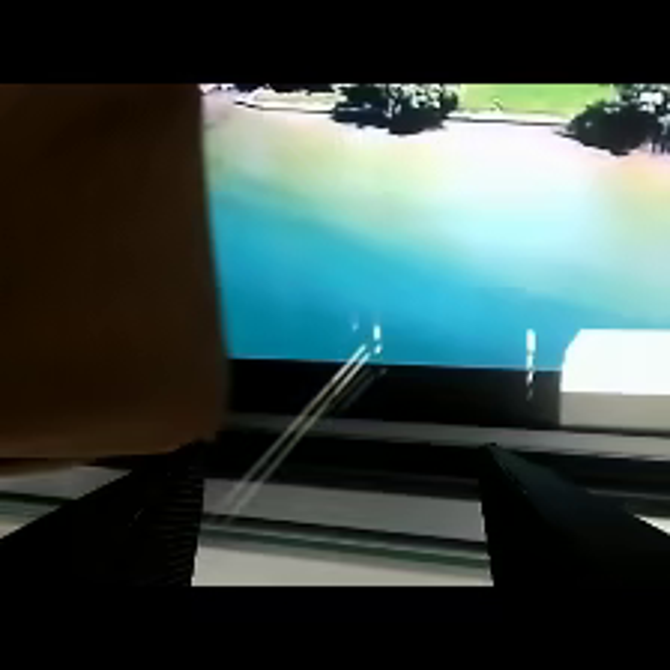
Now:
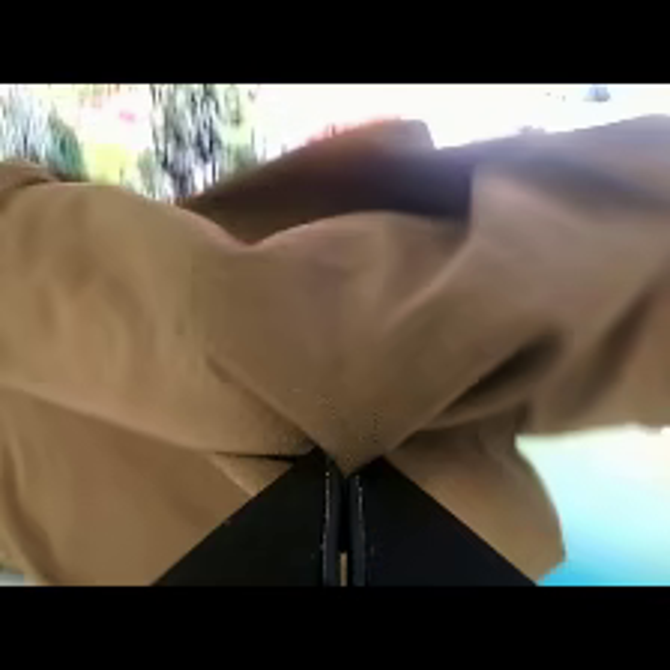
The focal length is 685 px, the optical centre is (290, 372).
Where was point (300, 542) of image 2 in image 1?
on the gripper
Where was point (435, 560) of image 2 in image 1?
on the gripper
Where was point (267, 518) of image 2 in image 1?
on the gripper
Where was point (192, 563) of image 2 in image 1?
on the gripper
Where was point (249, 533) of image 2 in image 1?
on the gripper
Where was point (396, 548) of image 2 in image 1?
on the gripper
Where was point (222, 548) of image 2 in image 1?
on the gripper
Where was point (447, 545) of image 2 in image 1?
on the gripper
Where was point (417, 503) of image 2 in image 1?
on the gripper
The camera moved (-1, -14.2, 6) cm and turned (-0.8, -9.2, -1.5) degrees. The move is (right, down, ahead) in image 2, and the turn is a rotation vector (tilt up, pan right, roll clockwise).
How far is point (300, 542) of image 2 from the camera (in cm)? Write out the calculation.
In image 1: it moves with the camera, so can't triangulate
Depth by eye ≈ 11.8 cm
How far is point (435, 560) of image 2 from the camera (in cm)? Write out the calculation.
In image 1: it moves with the camera, so can't triangulate
Depth by eye ≈ 10.9 cm
